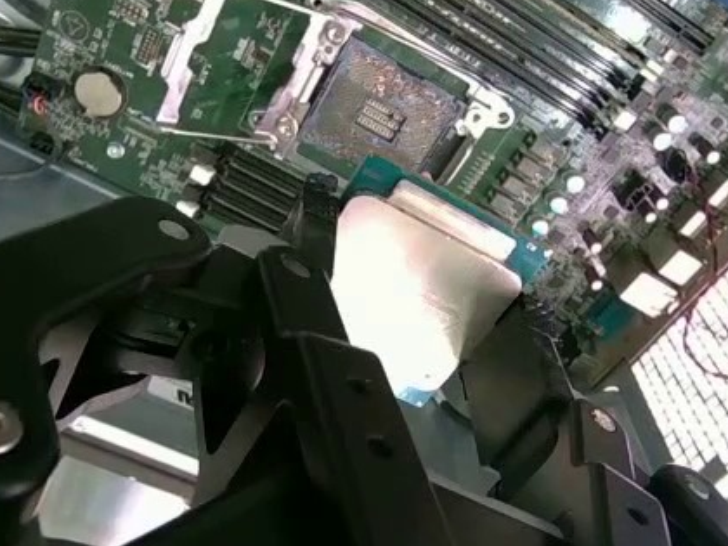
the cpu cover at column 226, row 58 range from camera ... 30.1 centimetres
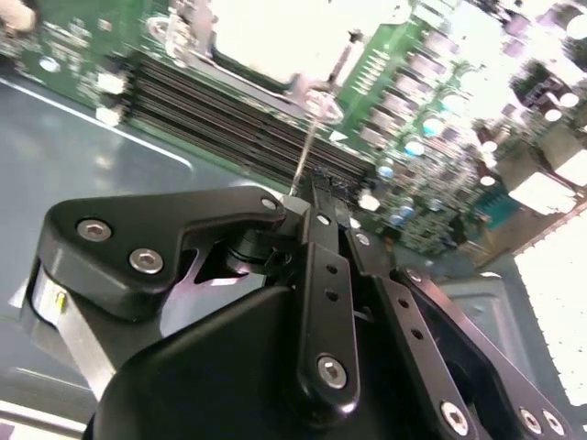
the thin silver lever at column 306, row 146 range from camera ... 20.4 centimetres
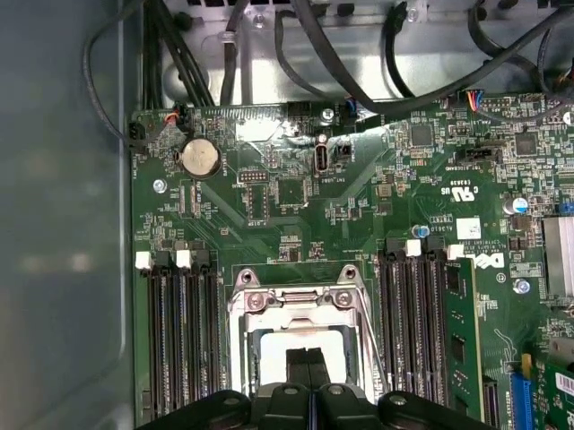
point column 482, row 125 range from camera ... 19.8 centimetres
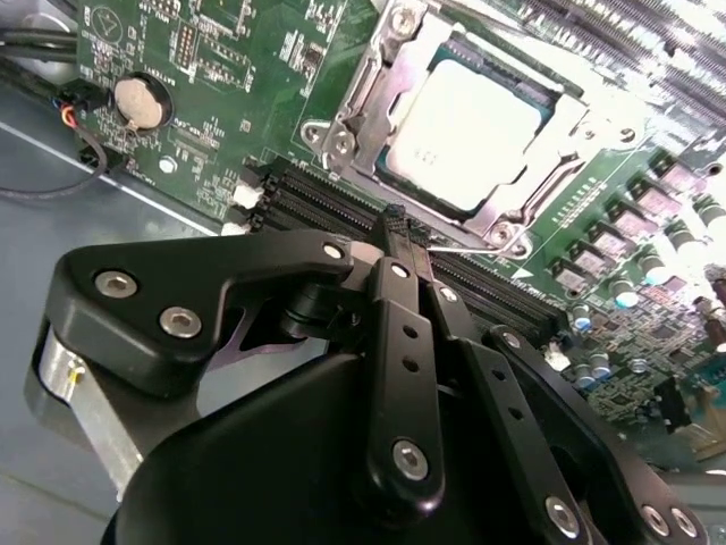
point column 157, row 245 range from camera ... 8.4 centimetres
